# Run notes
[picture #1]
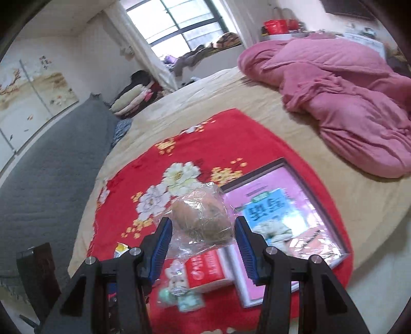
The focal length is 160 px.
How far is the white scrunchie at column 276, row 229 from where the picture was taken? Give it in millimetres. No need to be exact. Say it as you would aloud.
two hundred eighty-seven millimetres
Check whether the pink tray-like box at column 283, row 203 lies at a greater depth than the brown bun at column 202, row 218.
yep
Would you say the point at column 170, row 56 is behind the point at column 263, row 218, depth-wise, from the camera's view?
yep
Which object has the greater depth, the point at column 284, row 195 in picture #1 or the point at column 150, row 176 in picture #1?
the point at column 150, row 176 in picture #1
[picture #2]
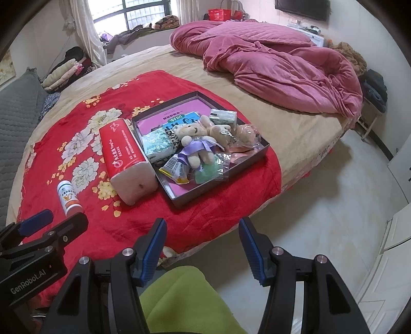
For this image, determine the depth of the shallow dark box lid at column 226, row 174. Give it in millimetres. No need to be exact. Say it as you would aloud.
two hundred sixty-seven millimetres
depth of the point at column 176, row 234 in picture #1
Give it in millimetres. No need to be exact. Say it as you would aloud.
one hundred thirty-one millimetres
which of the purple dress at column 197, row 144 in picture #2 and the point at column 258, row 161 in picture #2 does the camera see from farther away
the point at column 258, row 161 in picture #2
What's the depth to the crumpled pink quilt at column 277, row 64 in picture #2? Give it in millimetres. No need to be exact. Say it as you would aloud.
three hundred ninety-seven millimetres
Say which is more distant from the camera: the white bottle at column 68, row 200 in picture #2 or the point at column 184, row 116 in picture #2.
the point at column 184, row 116 in picture #2
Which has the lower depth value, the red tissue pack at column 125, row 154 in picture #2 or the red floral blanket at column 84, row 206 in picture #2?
the red tissue pack
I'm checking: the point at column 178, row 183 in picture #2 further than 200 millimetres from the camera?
yep
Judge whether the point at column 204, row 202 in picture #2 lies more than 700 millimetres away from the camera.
nope
